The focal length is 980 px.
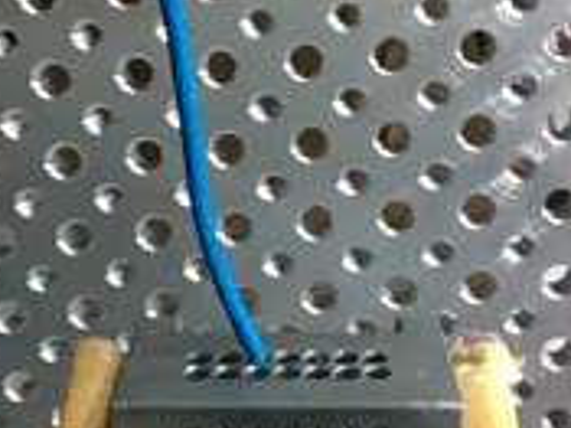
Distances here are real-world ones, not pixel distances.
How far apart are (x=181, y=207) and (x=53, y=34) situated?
0.049 meters

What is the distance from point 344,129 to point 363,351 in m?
0.117

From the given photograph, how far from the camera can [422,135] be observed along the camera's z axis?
0.226m

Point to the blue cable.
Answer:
(177, 76)

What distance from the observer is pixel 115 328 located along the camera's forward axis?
0.788 ft

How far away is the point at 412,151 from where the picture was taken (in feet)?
0.744

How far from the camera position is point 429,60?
221mm

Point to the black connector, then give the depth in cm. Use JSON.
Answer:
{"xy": [285, 416], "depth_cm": 10.7}

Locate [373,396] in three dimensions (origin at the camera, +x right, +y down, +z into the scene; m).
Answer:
(0.010, 0.020, 0.108)

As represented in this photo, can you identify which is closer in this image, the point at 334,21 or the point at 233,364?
the point at 233,364

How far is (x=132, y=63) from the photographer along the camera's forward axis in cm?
23.0

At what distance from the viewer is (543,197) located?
22.9cm

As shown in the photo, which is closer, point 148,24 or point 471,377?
point 471,377

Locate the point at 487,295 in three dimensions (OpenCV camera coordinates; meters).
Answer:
(0.049, 0.020, 0.237)

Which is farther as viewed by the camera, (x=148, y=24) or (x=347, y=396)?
(x=148, y=24)

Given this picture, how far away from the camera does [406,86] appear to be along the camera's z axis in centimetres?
22.3

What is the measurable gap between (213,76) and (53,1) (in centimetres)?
4.0

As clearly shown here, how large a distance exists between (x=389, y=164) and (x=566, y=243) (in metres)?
0.046

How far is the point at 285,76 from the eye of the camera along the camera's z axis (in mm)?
224
